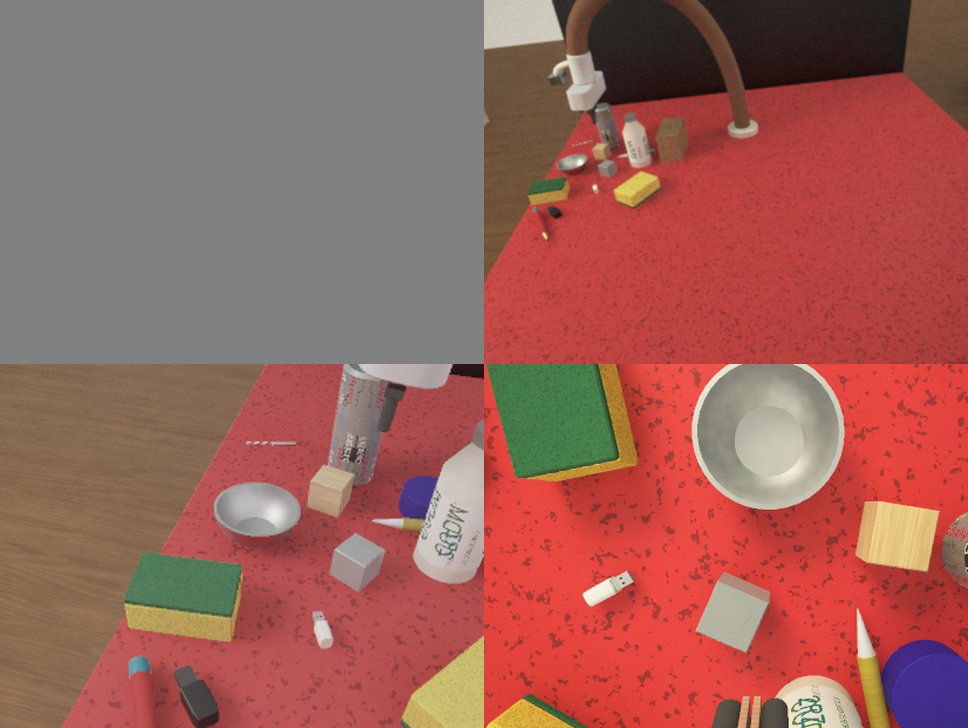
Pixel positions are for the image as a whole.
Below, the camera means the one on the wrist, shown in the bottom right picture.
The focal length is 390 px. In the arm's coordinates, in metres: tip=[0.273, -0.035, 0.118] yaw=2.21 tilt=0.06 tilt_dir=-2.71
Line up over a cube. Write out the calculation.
Cube: at (733, 612)
Where the gripper would land: (763, 609)
Error right in the picture ≈ -0.017 m
Error up in the picture ≈ -0.001 m
Picture right, in the arm's axes = (cos(yaw), sin(yaw)) = (cos(2.21), sin(2.21)) = (-0.597, 0.803)
Picture up, in the arm's axes = (-sin(yaw), cos(yaw)) = (-0.803, -0.597)
Move = error right * picture right + error up * picture up = -0.017 * (-0.597, 0.803) + (-0.001) * (-0.803, -0.597) = (0.011, -0.013) m
New position = tip + move = (0.273, -0.035) + (0.011, -0.013) = (0.284, -0.048) m
Length of the move = sqrt(0.011^2 + (-0.013)^2) = 0.017 m
Lined up already (within 0.02 m)? 0.017 < 0.02, so yes
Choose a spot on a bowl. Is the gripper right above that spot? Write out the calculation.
Bowl: at (768, 431)
Where the gripper would land: (763, 609)
Error right in the picture ≈ 0.006 m
Error up in the picture ≈ 0.107 m
Picture right, in the arm's axes = (cos(yaw), sin(yaw)) = (cos(2.21), sin(2.21)) = (-0.597, 0.803)
Picture up, in the arm's axes = (-sin(yaw), cos(yaw)) = (-0.803, -0.597)
Move = error right * picture right + error up * picture up = 0.006 * (-0.597, 0.803) + 0.107 * (-0.803, -0.597) = (-0.090, -0.059) m
New position = tip + move = (0.273, -0.035) + (-0.090, -0.059) = (0.183, -0.094) m
Length of the move = sqrt((-0.090)^2 + (-0.059)^2) = 0.108 m
Lined up (within 0.02 m)? 0.108 >= 0.02, so no
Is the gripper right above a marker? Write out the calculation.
Marker: at (875, 698)
Where the gripper would land: (763, 609)
Error right in the picture ≈ 0.070 m
Error up in the picture ≈ -0.066 m
Picture right, in the arm's axes = (cos(yaw), sin(yaw)) = (cos(2.21), sin(2.21)) = (-0.597, 0.803)
Picture up, in the arm's axes = (-sin(yaw), cos(yaw)) = (-0.803, -0.597)
Move = error right * picture right + error up * picture up = 0.070 * (-0.597, 0.803) + (-0.066) * (-0.803, -0.597) = (0.011, 0.096) m
New position = tip + move = (0.273, -0.035) + (0.011, 0.096) = (0.284, 0.061) m
Length of the move = sqrt(0.011^2 + 0.096^2) = 0.097 m
Lined up (within 0.02 m)? 0.097 >= 0.02, so no
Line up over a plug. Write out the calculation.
Plug: at (608, 588)
Where the gripper would land: (763, 609)
Error right in the picture ≈ -0.097 m
Error up in the picture ≈ 0.012 m
Picture right, in the arm's axes = (cos(yaw), sin(yaw)) = (cos(2.21), sin(2.21)) = (-0.597, 0.803)
Picture up, in the arm's axes = (-sin(yaw), cos(yaw)) = (-0.803, -0.597)
Move = error right * picture right + error up * picture up = -0.097 * (-0.597, 0.803) + 0.012 * (-0.803, -0.597) = (0.048, -0.085) m
New position = tip + move = (0.273, -0.035) + (0.048, -0.085) = (0.321, -0.120) m
Length of the move = sqrt(0.048^2 + (-0.085)^2) = 0.098 m
Lined up already (within 0.02 m)? 0.098 >= 0.02, so no
